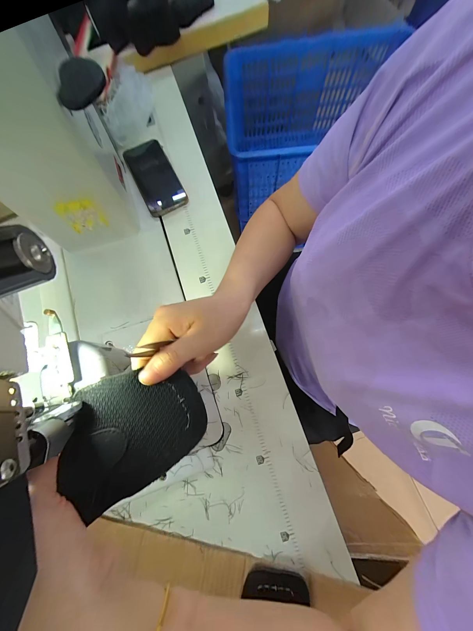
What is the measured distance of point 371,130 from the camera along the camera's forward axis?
18.2cm

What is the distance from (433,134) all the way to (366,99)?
0.071 meters

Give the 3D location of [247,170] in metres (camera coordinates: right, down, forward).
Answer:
(0.033, -0.453, 0.699)

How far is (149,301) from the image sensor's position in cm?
39.2

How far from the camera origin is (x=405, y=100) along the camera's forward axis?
0.158 meters

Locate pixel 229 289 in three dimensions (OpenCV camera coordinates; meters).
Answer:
(-0.008, -0.027, 0.236)

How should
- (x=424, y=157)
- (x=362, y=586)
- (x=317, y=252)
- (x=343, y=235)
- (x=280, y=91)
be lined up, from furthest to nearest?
1. (x=280, y=91)
2. (x=362, y=586)
3. (x=317, y=252)
4. (x=343, y=235)
5. (x=424, y=157)

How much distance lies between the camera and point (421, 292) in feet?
0.536

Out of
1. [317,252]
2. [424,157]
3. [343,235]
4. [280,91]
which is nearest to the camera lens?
[424,157]

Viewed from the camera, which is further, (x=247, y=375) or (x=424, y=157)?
(x=247, y=375)

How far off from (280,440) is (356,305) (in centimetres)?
24.0

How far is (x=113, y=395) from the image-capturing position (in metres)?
0.173

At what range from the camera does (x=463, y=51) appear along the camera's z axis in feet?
0.436

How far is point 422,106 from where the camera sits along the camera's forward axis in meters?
0.152

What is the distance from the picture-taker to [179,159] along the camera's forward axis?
0.653 meters

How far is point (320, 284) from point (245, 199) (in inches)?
29.53

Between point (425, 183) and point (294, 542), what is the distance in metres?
0.437

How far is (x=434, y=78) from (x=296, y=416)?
0.364 metres

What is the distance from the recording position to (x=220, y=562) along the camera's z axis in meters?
0.302

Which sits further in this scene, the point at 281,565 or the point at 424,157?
the point at 281,565

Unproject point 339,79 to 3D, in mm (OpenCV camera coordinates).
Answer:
(353, -807, 768)

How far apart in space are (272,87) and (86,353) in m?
1.039

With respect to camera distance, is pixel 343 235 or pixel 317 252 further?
pixel 317 252
